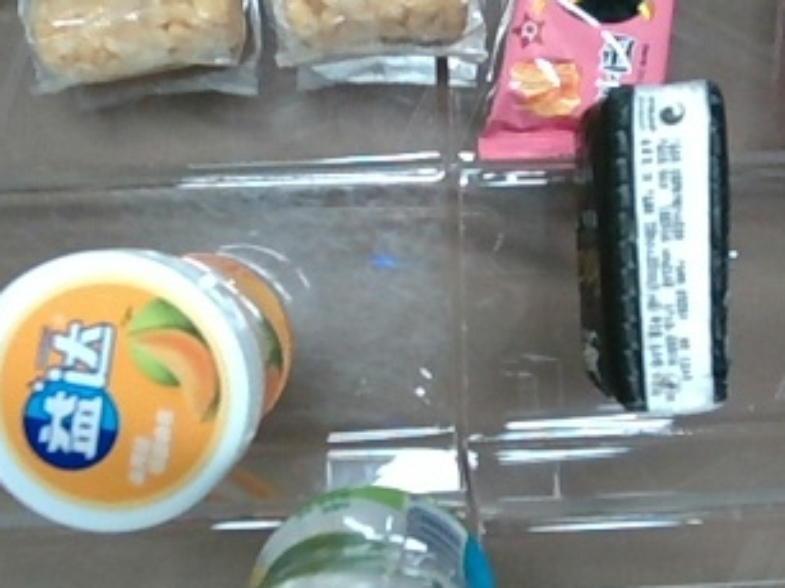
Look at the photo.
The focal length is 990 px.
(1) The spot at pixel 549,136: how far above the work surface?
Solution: approx. 5.1 cm
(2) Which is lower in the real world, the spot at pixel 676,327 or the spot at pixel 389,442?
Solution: the spot at pixel 389,442
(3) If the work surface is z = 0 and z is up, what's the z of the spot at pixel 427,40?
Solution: approx. 5.0 cm
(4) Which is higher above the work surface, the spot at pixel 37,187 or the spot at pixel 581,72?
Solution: the spot at pixel 581,72
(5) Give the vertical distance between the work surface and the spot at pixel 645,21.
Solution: approx. 6.5 cm
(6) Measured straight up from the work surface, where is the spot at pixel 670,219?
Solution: approx. 14.1 cm
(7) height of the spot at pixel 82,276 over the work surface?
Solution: approx. 16.8 cm
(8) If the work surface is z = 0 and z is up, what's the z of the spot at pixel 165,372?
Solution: approx. 16.9 cm
